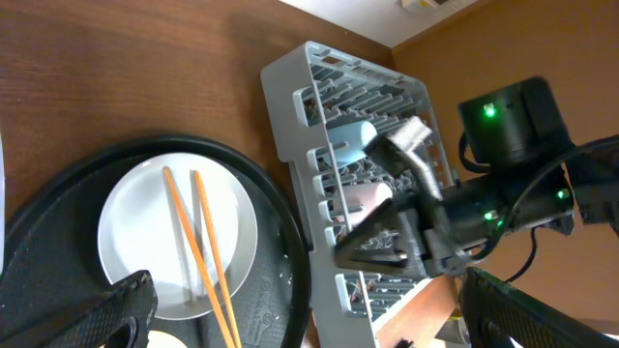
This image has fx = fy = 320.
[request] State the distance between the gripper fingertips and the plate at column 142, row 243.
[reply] 306 millimeters, roughly.
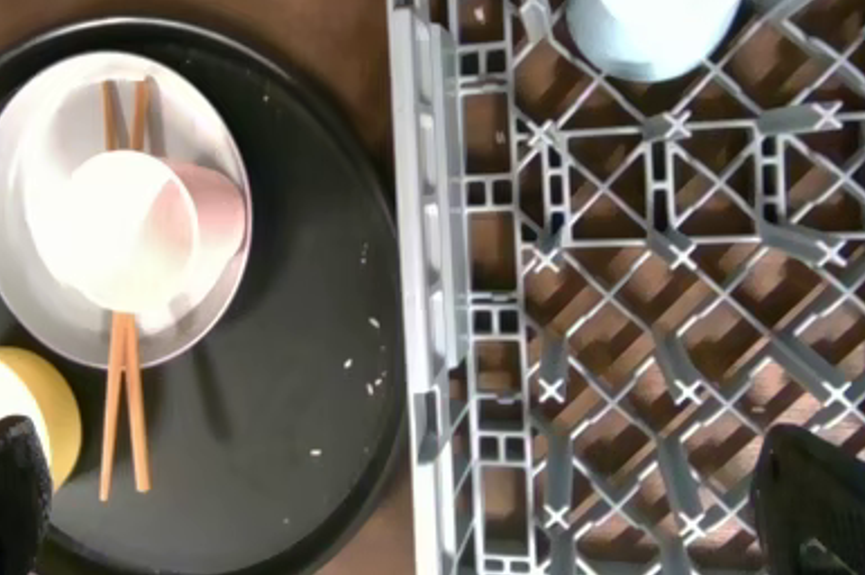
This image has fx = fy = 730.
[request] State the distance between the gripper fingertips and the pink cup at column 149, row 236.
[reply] 280 millimeters, roughly.
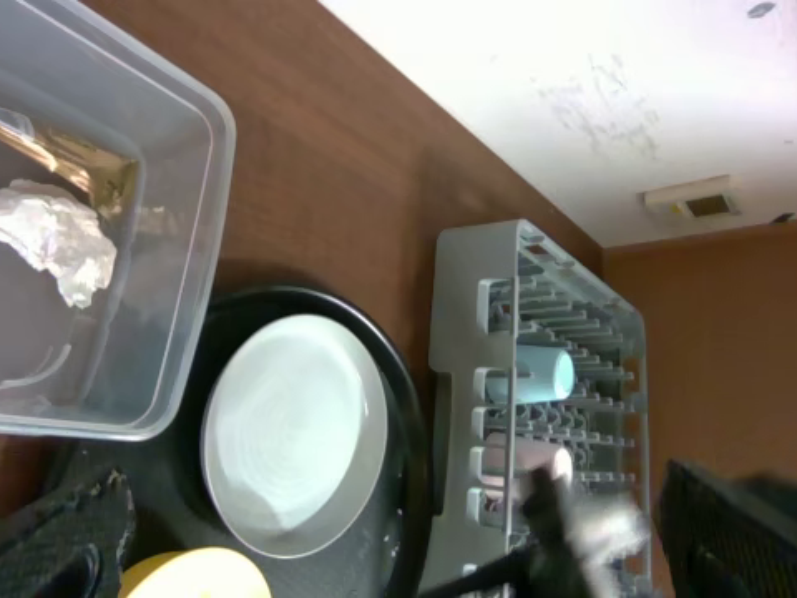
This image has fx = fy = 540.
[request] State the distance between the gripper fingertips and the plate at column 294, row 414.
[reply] 365 millimeters, roughly.
